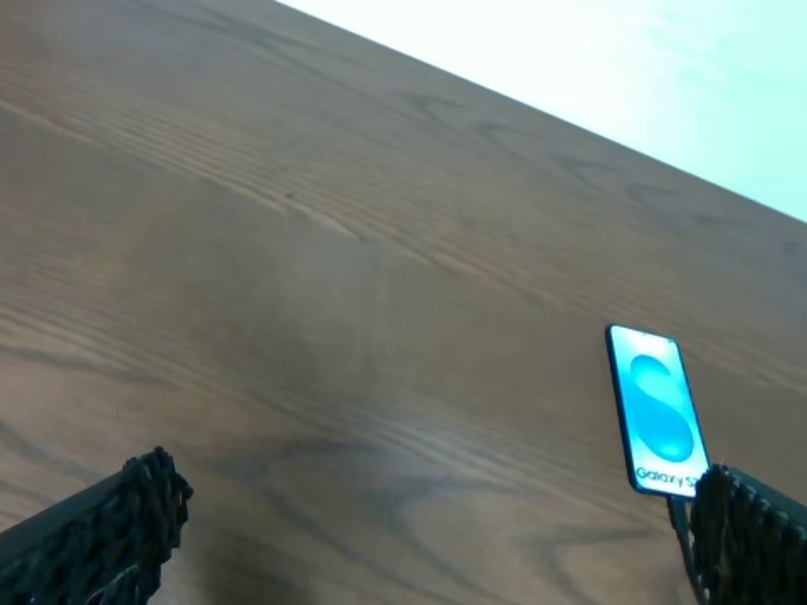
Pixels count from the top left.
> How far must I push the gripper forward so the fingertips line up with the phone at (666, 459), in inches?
10.6
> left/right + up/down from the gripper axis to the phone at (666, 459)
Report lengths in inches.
right: 7.2 / down: 9.3
